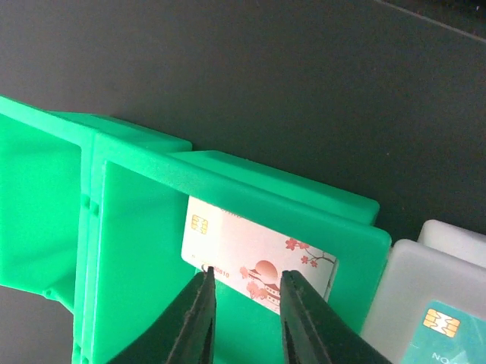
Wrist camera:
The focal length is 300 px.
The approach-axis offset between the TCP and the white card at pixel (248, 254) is 2 in.
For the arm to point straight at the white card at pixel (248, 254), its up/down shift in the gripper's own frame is 1 in down.
